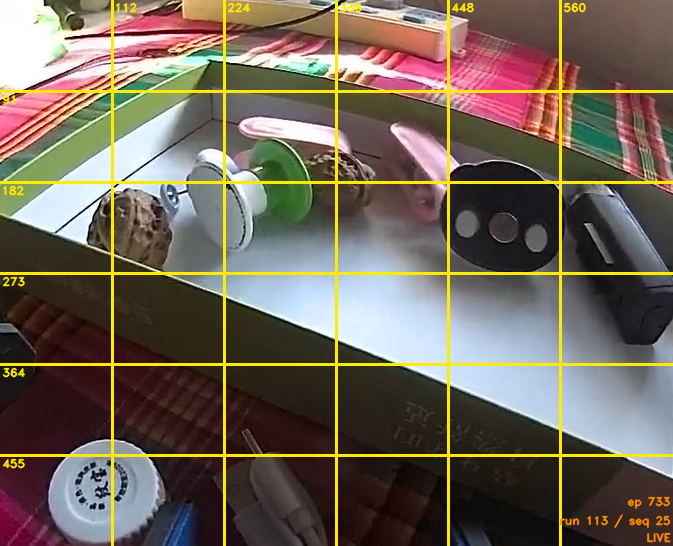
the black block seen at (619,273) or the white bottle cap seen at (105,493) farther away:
the black block
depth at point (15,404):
14 centimetres
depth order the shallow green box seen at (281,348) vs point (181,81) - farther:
point (181,81)
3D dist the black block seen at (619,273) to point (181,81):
20 centimetres
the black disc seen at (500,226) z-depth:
18 centimetres
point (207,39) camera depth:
42 centimetres
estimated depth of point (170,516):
10 centimetres
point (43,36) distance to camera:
35 centimetres
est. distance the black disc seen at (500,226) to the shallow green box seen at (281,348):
10 centimetres
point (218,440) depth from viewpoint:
14 centimetres
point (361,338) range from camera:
17 centimetres
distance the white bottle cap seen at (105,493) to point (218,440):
4 centimetres
